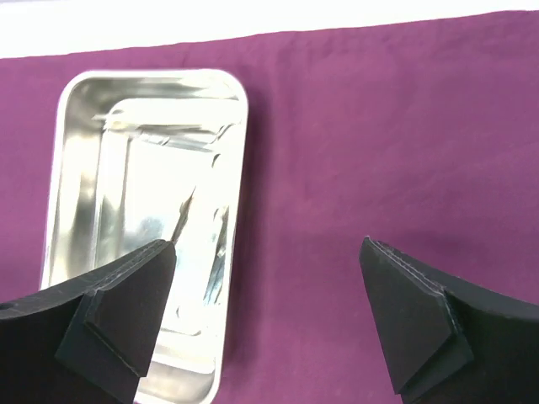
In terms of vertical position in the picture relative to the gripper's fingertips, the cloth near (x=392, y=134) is further up.
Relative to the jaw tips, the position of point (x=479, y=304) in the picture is lower.
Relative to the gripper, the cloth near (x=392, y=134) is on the right.
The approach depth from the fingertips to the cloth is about 10.5 centimeters.
